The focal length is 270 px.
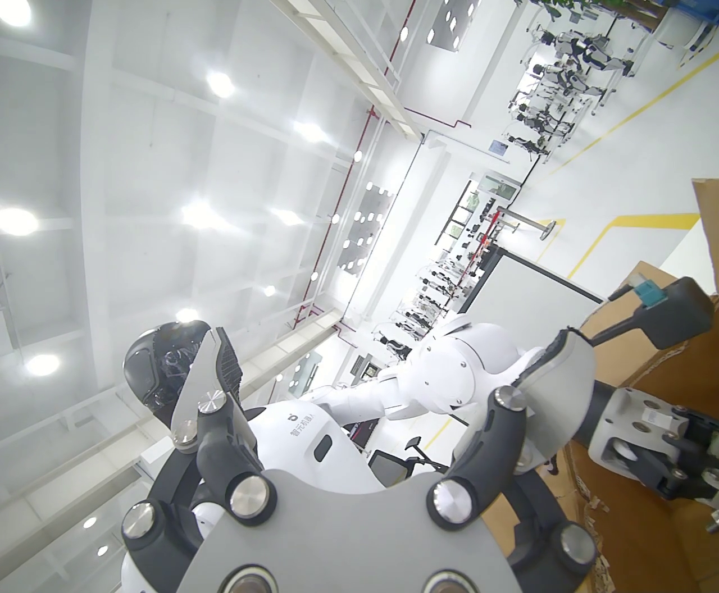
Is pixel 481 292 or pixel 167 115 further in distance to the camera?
pixel 167 115

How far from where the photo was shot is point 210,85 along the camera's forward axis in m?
2.595

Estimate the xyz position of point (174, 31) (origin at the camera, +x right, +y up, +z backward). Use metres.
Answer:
(-1.707, 2.113, -2.154)

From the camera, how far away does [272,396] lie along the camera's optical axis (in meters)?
5.282

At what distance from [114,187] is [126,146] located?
1.254 ft

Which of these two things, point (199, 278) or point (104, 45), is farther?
point (199, 278)

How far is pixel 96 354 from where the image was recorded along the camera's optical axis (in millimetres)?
2688

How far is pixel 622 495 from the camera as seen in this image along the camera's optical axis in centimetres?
26.9

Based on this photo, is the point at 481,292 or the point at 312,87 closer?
the point at 481,292

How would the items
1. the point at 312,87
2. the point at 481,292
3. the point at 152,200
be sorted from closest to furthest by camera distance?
the point at 481,292 < the point at 152,200 < the point at 312,87

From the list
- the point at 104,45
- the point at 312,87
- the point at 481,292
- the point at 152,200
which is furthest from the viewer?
the point at 312,87

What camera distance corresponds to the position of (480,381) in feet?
0.921

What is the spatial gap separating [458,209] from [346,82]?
9.541 feet

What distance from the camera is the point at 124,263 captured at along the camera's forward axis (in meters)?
2.612

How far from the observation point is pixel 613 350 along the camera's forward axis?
0.316m

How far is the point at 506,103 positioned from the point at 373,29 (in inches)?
95.80

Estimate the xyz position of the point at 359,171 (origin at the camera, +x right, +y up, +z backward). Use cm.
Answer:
(-20.1, 206.1, -528.3)

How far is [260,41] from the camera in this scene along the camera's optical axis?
2.793 metres

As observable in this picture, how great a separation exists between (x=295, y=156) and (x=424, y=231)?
115.83 inches

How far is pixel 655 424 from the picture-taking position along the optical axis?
18.2cm

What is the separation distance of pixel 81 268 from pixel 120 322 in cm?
75.2

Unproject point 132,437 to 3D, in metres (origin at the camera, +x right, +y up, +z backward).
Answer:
(-2.800, -1.866, -2.931)

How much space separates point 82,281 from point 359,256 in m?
4.626
